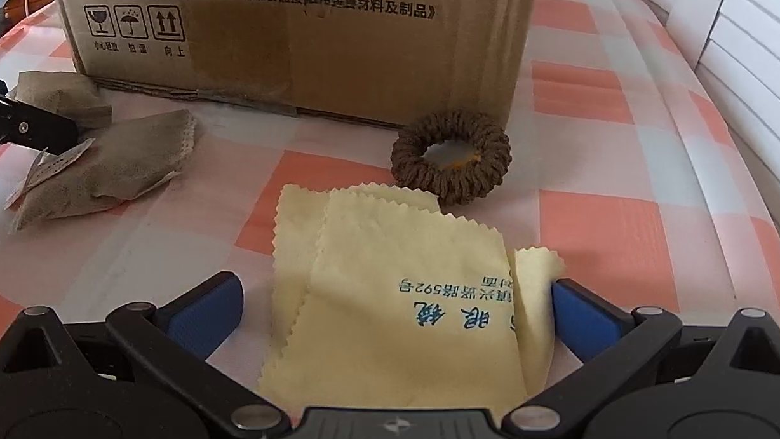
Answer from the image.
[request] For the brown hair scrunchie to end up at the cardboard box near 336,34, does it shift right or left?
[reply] left
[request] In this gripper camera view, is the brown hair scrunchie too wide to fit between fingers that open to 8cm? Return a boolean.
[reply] false
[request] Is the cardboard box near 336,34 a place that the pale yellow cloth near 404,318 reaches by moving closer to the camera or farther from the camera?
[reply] farther
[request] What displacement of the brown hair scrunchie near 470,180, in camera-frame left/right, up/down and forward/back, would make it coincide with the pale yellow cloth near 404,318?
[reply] 2.6cm left; 3.8cm down; 4.8cm back
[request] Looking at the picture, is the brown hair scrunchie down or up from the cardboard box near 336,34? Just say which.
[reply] down
